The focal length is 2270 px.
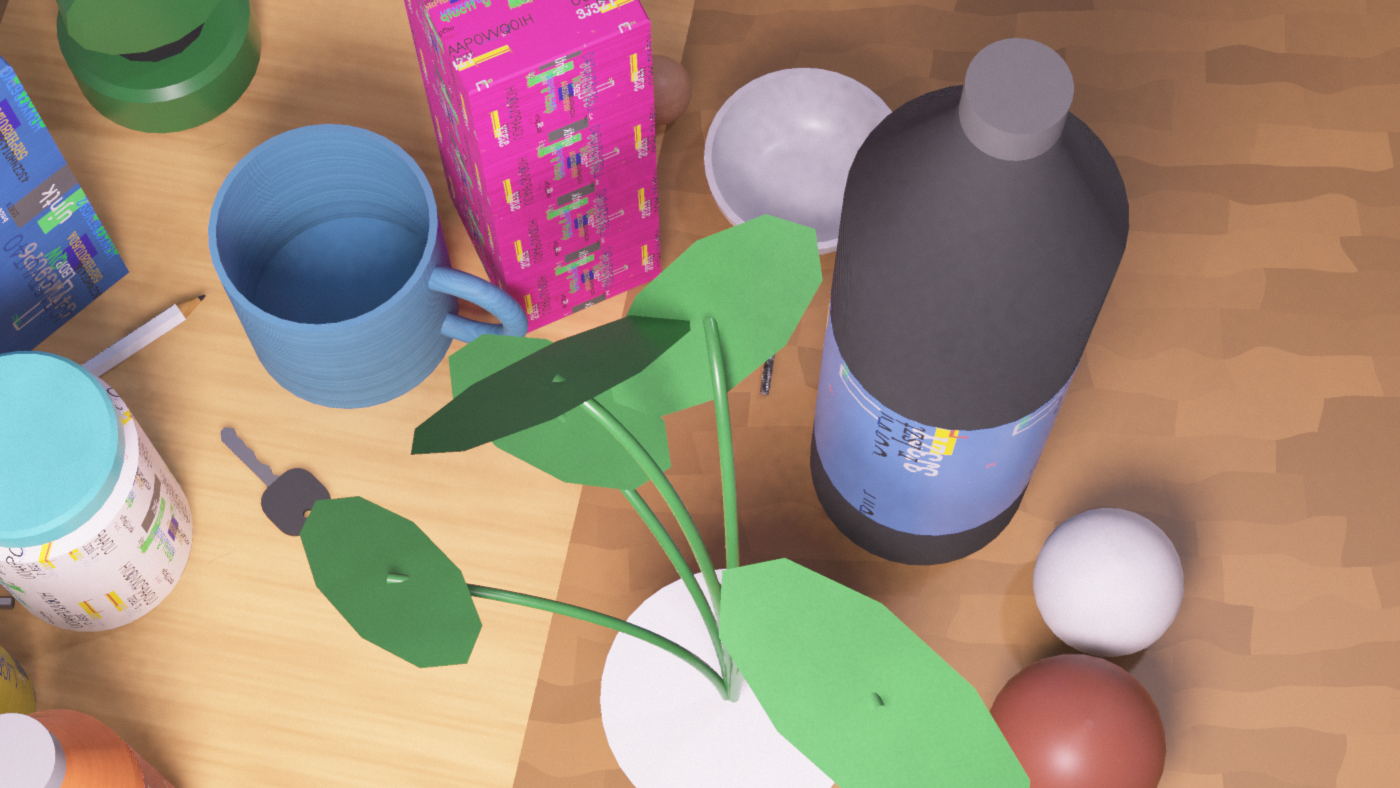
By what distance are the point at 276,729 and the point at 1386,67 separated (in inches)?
21.38

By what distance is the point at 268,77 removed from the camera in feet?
3.21

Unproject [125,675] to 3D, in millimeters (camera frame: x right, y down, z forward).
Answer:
(-223, 109, 883)

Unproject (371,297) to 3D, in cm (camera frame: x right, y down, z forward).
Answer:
(-13.5, -4.0, 93.6)

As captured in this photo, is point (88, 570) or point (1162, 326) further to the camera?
point (1162, 326)

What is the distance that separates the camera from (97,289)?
0.94 meters

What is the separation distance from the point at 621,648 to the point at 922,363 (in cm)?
16.7

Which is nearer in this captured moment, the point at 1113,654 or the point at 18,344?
the point at 1113,654

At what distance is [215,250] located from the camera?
0.86 m

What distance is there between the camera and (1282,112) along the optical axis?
3.188 ft

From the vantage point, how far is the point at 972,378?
71.1cm

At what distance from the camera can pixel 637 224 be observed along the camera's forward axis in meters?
0.89

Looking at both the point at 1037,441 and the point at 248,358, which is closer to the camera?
the point at 1037,441

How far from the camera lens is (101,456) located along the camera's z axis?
2.589 feet

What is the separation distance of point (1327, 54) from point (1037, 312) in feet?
1.21

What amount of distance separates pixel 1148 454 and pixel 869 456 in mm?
162

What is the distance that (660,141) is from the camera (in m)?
0.97
